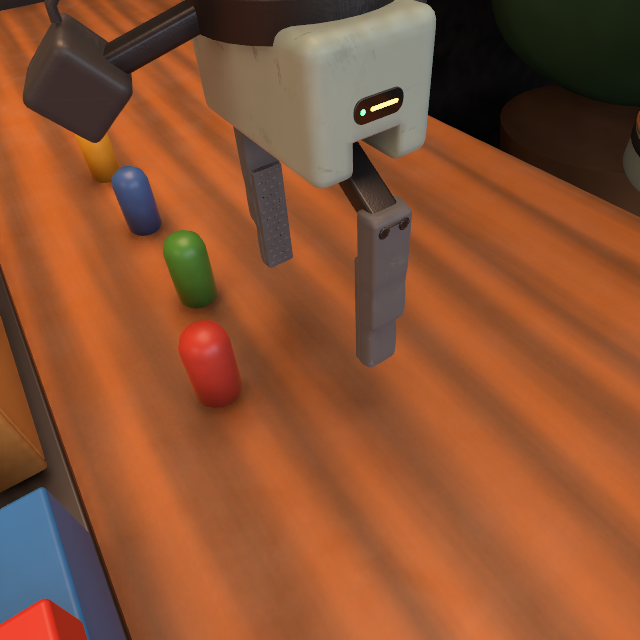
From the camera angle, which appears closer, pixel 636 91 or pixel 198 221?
pixel 198 221

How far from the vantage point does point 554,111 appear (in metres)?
1.416

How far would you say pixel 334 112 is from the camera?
0.484 ft

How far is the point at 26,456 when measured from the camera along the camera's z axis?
0.230m

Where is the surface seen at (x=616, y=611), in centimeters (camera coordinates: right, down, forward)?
(11.6, 11.4, 19.7)

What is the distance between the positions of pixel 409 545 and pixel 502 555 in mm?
39

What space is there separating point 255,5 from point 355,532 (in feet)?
0.663

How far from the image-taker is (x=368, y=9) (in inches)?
5.70

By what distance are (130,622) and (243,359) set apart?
14.0cm

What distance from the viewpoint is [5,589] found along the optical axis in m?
0.165

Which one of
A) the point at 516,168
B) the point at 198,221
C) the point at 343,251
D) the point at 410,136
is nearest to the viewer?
the point at 410,136

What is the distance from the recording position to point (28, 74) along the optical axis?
0.500ft

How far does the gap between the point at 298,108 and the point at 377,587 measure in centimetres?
18.5

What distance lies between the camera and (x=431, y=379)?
0.918ft

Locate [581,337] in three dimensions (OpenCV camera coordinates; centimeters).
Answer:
(15.2, 1.0, 29.5)

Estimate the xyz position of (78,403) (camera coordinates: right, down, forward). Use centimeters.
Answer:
(-13.5, 4.7, 28.2)

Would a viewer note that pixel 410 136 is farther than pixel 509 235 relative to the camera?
No

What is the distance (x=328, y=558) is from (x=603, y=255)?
27.0 centimetres

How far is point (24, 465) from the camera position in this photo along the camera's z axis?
233 millimetres

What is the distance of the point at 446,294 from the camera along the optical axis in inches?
12.84

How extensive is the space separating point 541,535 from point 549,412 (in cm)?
6.6

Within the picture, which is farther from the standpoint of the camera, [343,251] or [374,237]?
[343,251]

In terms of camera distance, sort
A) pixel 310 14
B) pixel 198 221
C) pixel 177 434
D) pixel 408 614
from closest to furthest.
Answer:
pixel 310 14 → pixel 408 614 → pixel 177 434 → pixel 198 221
